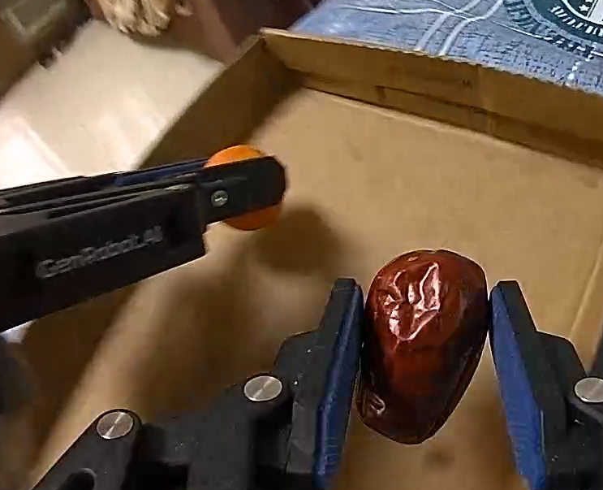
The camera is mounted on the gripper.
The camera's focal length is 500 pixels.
What's the camera depth reading for pixel (510, 28)? Give it in centimetres. A rough figure will do. Say it as you would aloud.

Twenty-five centimetres.

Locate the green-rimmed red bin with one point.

Not visible.

What's the difference between how far pixel (571, 179) is and how far the wrinkled red date at (421, 356) is from the camera? Give it in centimetres. A rough figure will do. Say it as you would aloud.

Eight centimetres.

